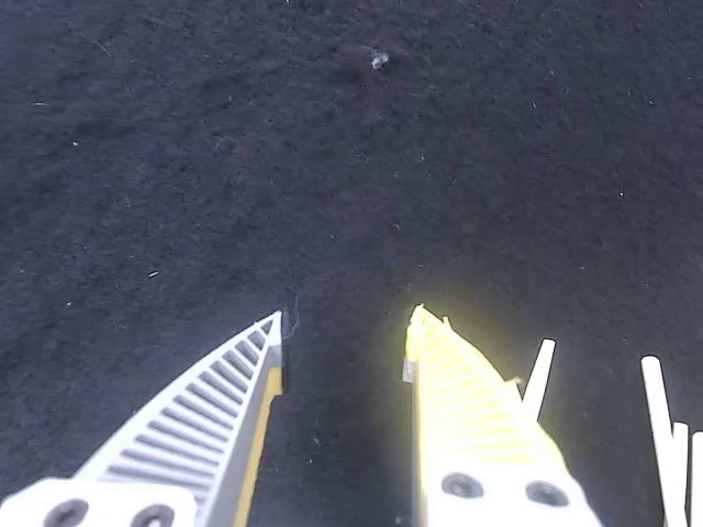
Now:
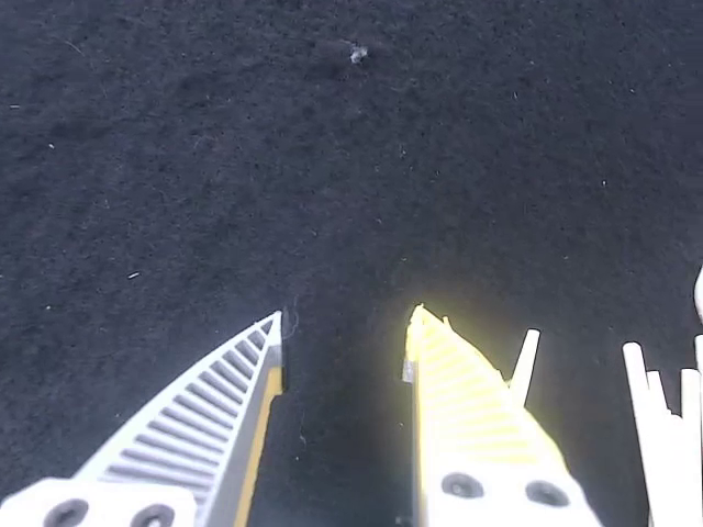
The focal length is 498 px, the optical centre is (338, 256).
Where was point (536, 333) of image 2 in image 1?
[551, 343]
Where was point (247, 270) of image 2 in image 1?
[265, 271]
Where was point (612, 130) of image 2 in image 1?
[630, 141]
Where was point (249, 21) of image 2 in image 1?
[272, 25]
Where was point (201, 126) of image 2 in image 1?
[223, 128]
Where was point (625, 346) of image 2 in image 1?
[644, 359]
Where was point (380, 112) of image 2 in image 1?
[400, 118]
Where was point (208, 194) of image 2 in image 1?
[228, 195]
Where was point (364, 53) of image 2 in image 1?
[385, 59]
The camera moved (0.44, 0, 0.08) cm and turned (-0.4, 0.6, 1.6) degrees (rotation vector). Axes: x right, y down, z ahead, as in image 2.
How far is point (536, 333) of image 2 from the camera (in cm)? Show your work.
In image 1: (551, 343)
Lens distortion: small
Corrected for the turn = (551, 343) rotated by (0.4, -0.6, -1.6) degrees = (547, 333)
Parallax in x = 547 - 536 = 11 px
Pixels from centre = 547 - 338 = 209 px
Depth = (focal length * move right - pixels from centre * move ahead) / parallax = (498 * 0.44 - 209 * 0.08) / 11 = (219.12 - 16.72) / 11 = 202.4 / 11 = 18.4 cm
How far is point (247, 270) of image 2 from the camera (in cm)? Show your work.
In image 1: (265, 271)
Lens distortion: small
Corrected for the turn = (265, 271) rotated by (0.4, -0.6, -1.6) degrees = (260, 270)
Parallax in x = 260 - 247 = 13 px
Pixels from centre = 260 - 338 = -78 px
Depth = (focal length * move right - pixels from centre * move ahead) / parallax = (498 * 0.44 - (-78) * 0.08) / 13 = (219.12 - (-6.24)) / 13 = 225.36 / 13 = 17.3 cm
